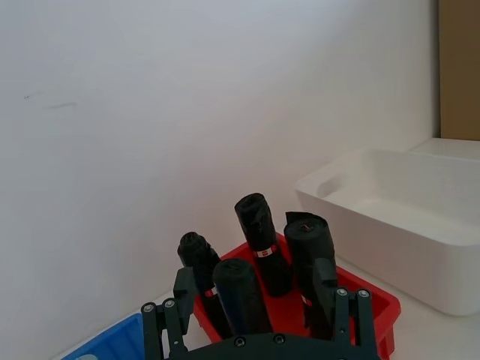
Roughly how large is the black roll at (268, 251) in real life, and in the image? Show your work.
True span: about 15.9 cm
Edges: (247, 196), (284, 294)
Apparent span = sqrt((284 - 247)^2 + (294 - 196)^2) = 105 px
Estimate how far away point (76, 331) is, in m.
0.469
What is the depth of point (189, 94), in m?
0.491
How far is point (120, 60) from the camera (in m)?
0.433
